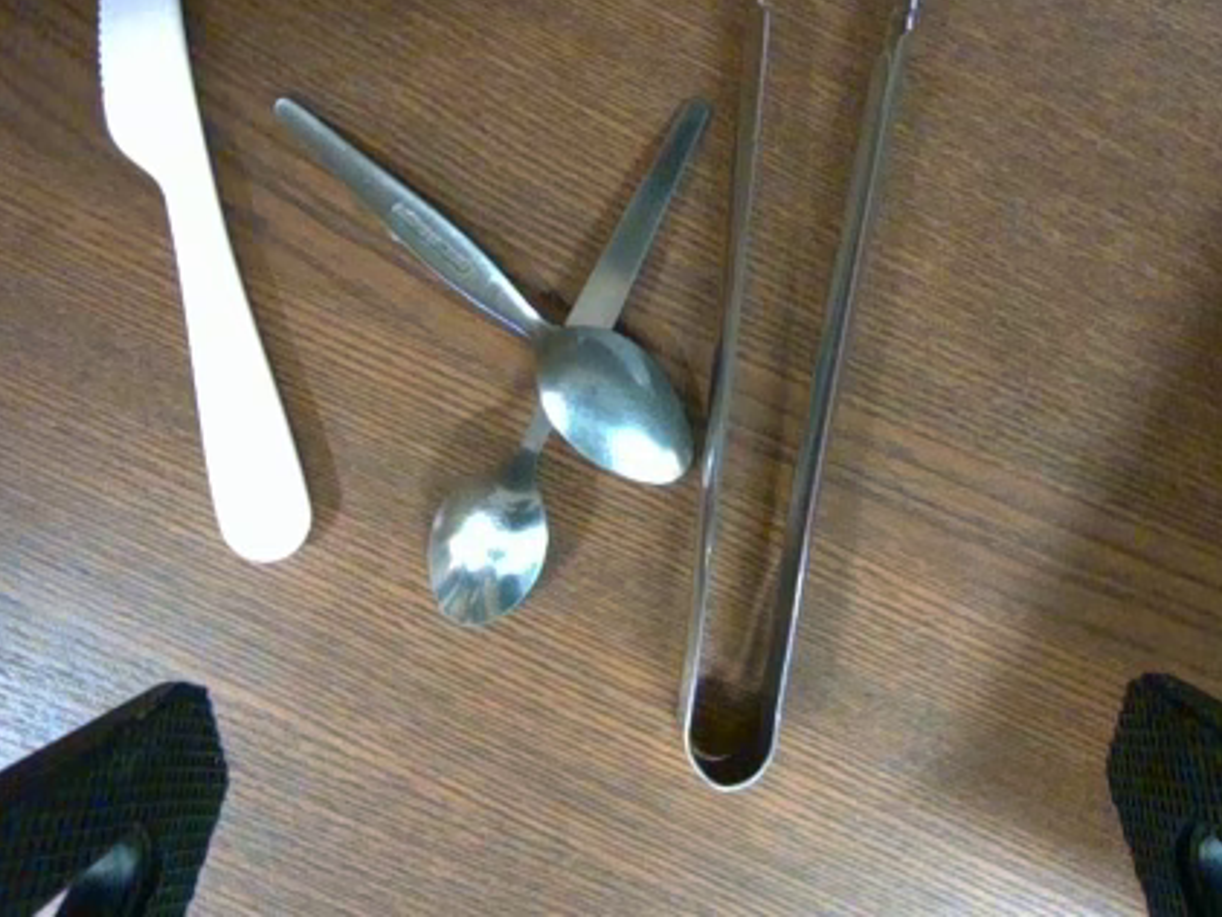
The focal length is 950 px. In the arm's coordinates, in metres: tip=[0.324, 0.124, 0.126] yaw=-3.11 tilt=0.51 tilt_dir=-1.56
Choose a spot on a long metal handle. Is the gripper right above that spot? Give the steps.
Long metal handle: at (422, 230)
Spot straight below the gripper: (661, 565)
Offset right in the picture ~ -0.059 m
Offset up in the picture ~ 0.081 m
Picture right, in the arm's axes = (cos(yaw), sin(yaw)) = (cos(-3.11), sin(-3.11)) = (-1.000, -0.032)
Picture up, in the arm's axes = (-sin(yaw), cos(yaw)) = (0.032, -1.000)
Move = offset right * picture right + offset up * picture up = -0.059 * (-1.000, -0.032) + 0.081 * (0.032, -1.000) = (0.062, -0.079) m
Goal = tip + move = (0.324, 0.124) + (0.062, -0.079) = (0.386, 0.045) m
Length of the move = sqrt(0.062**2 + (-0.079)**2) = 0.100 m
Lined up (within 0.02 m)? 0.100 >= 0.02, so no
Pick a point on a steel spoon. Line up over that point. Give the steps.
Steel spoon: at (608, 396)
Spot straight below the gripper: (661, 565)
Offset right in the picture ~ -0.013 m
Offset up in the picture ~ 0.040 m
Picture right, in the arm's axes = (cos(yaw), sin(yaw)) = (cos(-3.11), sin(-3.11)) = (-1.000, -0.032)
Picture up, in the arm's axes = (-sin(yaw), cos(yaw)) = (0.032, -1.000)
Move = offset right * picture right + offset up * picture up = -0.013 * (-1.000, -0.032) + 0.040 * (0.032, -1.000) = (0.014, -0.040) m
Goal = tip + move = (0.324, 0.124) + (0.014, -0.040) = (0.338, 0.084) m
Length of the move = sqrt(0.014**2 + (-0.040)**2) = 0.042 m
Already lined up (within 0.02 m)? 0.042 >= 0.02, so no
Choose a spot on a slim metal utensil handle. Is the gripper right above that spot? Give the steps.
Slim metal utensil handle: at (732, 770)
Spot straight below the gripper: (661, 565)
Offset right in the picture ~ 0.017 m
Offset up in the picture ~ -0.050 m
Picture right, in the arm's axes = (cos(yaw), sin(yaw)) = (cos(-3.11), sin(-3.11)) = (-1.000, -0.032)
Picture up, in the arm's axes = (-sin(yaw), cos(yaw)) = (0.032, -1.000)
Move = offset right * picture right + offset up * picture up = 0.017 * (-1.000, -0.032) + (-0.050) * (0.032, -1.000) = (-0.019, 0.049) m
Goal = tip + move = (0.324, 0.124) + (-0.019, 0.049) = (0.305, 0.173) m
Length of the move = sqrt((-0.019)**2 + 0.049**2) = 0.053 m
Lined up (within 0.02 m)? 0.053 >= 0.02, so no
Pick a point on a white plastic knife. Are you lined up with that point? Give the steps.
White plastic knife: at (152, 108)
Spot straight below the gripper: (661, 565)
Offset right in the picture ~ -0.125 m
Offset up in the picture ~ 0.109 m
Picture right, in the arm's axes = (cos(yaw), sin(yaw)) = (cos(-3.11), sin(-3.11)) = (-1.000, -0.032)
Picture up, in the arm's axes = (-sin(yaw), cos(yaw)) = (0.032, -1.000)
Move = offset right * picture right + offset up * picture up = -0.125 * (-1.000, -0.032) + 0.109 * (0.032, -1.000) = (0.128, -0.105) m
Goal = tip + move = (0.324, 0.124) + (0.128, -0.105) = (0.452, 0.019) m
Length of the move = sqrt(0.128**2 + (-0.105)**2) = 0.166 m
Lined up (within 0.02 m)? 0.166 >= 0.02, so no
